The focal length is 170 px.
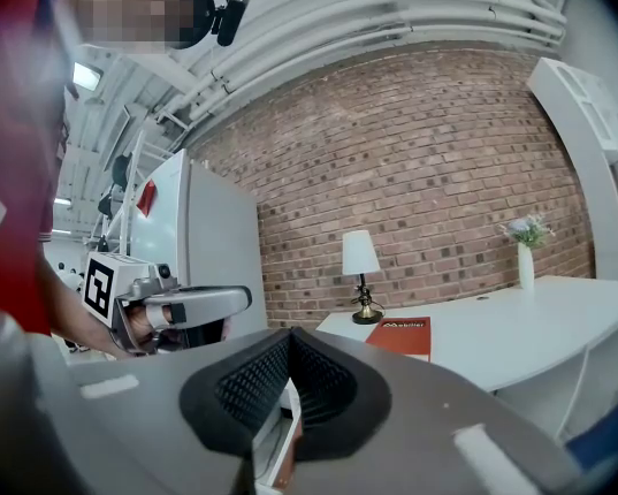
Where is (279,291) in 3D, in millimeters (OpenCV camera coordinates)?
(-181, 273, 1038)

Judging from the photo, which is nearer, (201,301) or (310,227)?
(201,301)

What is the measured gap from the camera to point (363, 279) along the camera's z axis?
28.97 inches

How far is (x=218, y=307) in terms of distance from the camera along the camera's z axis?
0.495ft

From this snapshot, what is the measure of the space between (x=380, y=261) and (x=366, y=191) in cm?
37.6

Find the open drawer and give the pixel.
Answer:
(267,446)

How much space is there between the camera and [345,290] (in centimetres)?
90.1

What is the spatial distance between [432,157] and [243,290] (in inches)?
42.73

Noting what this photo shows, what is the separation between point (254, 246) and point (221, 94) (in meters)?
1.388

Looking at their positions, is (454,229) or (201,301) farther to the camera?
(454,229)

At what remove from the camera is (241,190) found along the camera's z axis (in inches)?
36.38

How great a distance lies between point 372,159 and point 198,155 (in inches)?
66.82

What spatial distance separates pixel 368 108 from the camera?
2.991 feet

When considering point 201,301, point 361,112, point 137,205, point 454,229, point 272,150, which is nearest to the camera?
point 201,301

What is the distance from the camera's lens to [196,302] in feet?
0.466

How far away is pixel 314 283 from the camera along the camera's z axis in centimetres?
96.3

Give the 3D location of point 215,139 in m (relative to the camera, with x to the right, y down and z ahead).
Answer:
(-0.905, -1.078, 1.423)

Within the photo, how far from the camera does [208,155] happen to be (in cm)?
143.1
